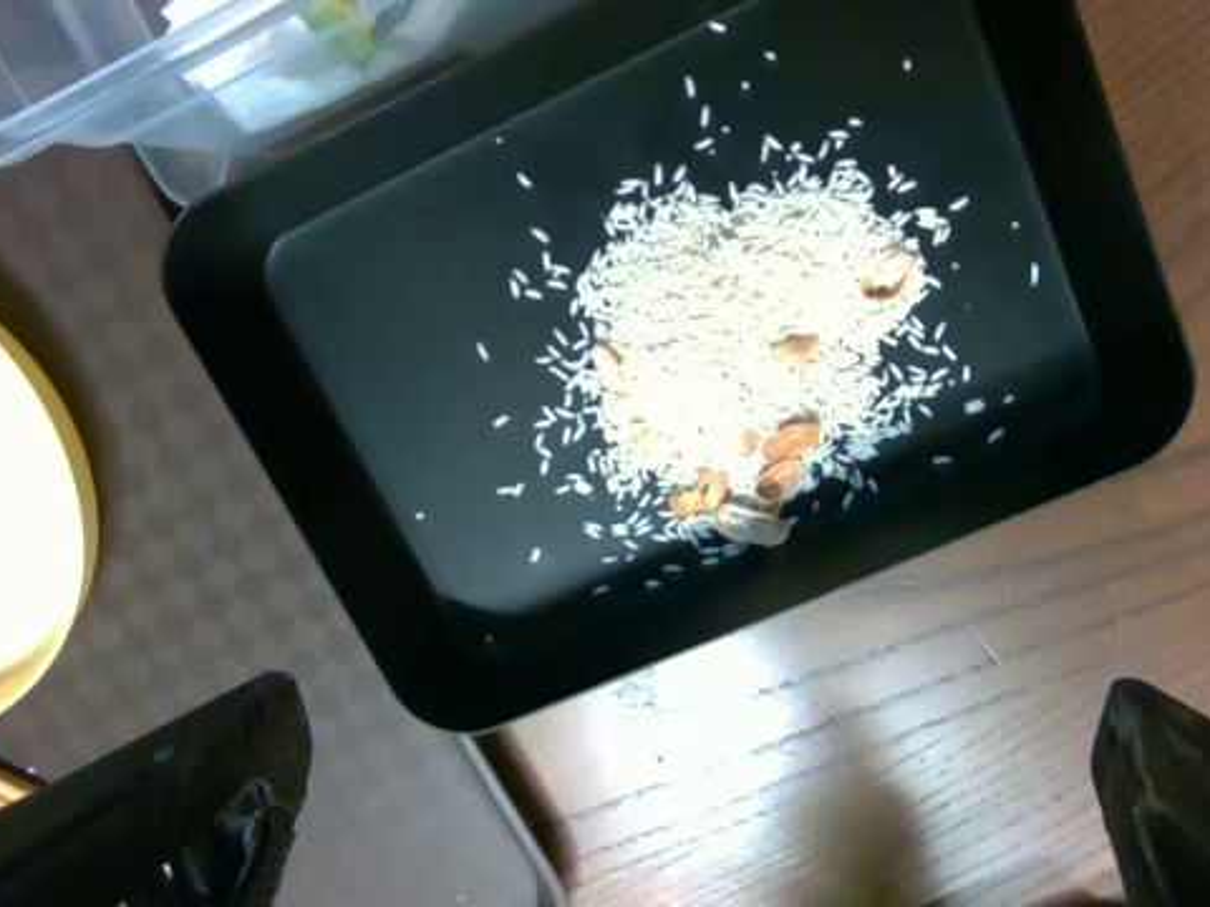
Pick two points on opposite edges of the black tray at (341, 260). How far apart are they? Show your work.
Actual span: about 27.2 cm
Edge pixels: (272, 476), (1112, 131)
Span in the image = sqrt((1112 - 272)^2 + (476 - 131)^2) = 908 px
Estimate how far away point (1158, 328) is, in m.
0.24
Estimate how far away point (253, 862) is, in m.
0.09
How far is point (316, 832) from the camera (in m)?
0.33
